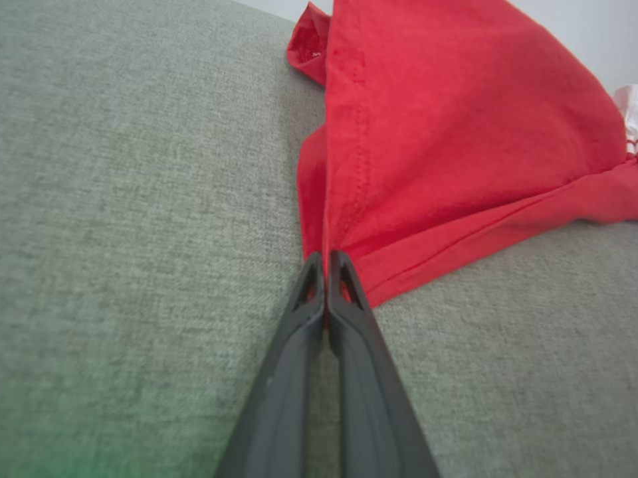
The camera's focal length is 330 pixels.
Prompt: Would you say point (280, 48) or point (0, 249) is farther from the camera?
[a] point (0, 249) [b] point (280, 48)
Response: b

Prompt: Which one is deeper in the image, point (395, 309) or point (294, 317)?
[a] point (395, 309) [b] point (294, 317)
Response: a

Prompt: Checking: how far is point (212, 374) from my camera right now?
[a] 2 inches [b] 3 inches
Response: b

Prompt: How far into the scene is point (57, 311), counting from the camera?
[a] 3 inches [b] 1 inch
Response: a

Prompt: How distant is point (212, 374) from point (0, 249)?
[a] 1 inch [b] 2 inches
Response: b

Prompt: How far away from the viewer does point (452, 403) sit?
[a] 2 inches [b] 4 inches
Response: b

